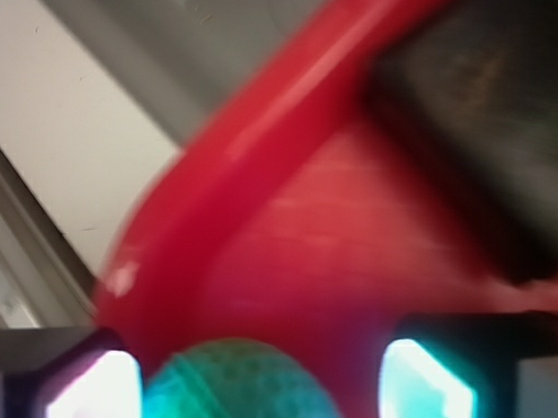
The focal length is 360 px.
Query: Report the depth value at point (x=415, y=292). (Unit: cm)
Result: 8.6 cm
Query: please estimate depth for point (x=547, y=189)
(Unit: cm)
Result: 6.8 cm
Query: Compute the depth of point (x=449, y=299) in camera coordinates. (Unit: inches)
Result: 3.3 in
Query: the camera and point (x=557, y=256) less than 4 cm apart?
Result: No
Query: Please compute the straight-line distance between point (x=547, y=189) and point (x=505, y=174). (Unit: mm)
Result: 8 mm
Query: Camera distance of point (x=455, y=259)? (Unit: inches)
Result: 3.4 in
